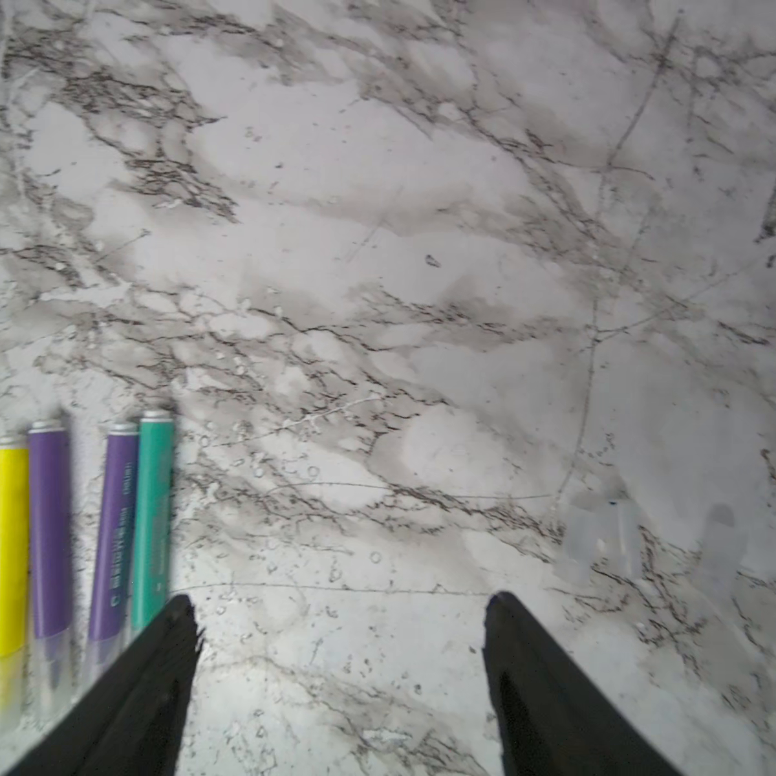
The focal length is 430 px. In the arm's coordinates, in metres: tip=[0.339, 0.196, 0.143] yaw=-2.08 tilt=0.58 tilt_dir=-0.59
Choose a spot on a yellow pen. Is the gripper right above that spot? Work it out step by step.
Yellow pen: pixel (10, 502)
Where the gripper would land: (335, 510)
Offset right in the picture ≈ -0.162 m
Offset up in the picture ≈ 0.006 m
Picture right, in the arm's axes = (cos(yaw), sin(yaw)) = (cos(-2.08), sin(-2.08)) = (-0.487, -0.873)
Picture up, in the arm's axes = (-sin(yaw), cos(yaw)) = (0.873, -0.487)
Move = offset right * picture right + offset up * picture up = -0.162 * (-0.487, -0.873) + 0.006 * (0.873, -0.487) = (0.084, 0.139) m
New position = tip + move = (0.339, 0.196) + (0.084, 0.139) = (0.423, 0.335) m
Distance to move = sqrt(0.084^2 + 0.139^2) = 0.162 m
Lined up (within 0.02 m)? 0.162 >= 0.02, so no
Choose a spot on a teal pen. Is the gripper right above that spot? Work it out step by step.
Teal pen: pixel (152, 531)
Where the gripper would land: (335, 510)
Offset right in the picture ≈ -0.092 m
Offset up in the picture ≈ -0.008 m
Picture right, in the arm's axes = (cos(yaw), sin(yaw)) = (cos(-2.08), sin(-2.08)) = (-0.487, -0.873)
Picture up, in the arm's axes = (-sin(yaw), cos(yaw)) = (0.873, -0.487)
Move = offset right * picture right + offset up * picture up = -0.092 * (-0.487, -0.873) + (-0.008) * (0.873, -0.487) = (0.038, 0.084) m
New position = tip + move = (0.339, 0.196) + (0.038, 0.084) = (0.377, 0.280) m
Distance to move = sqrt(0.038^2 + 0.084^2) = 0.092 m
Lined up (within 0.02 m)? 0.092 >= 0.02, so no
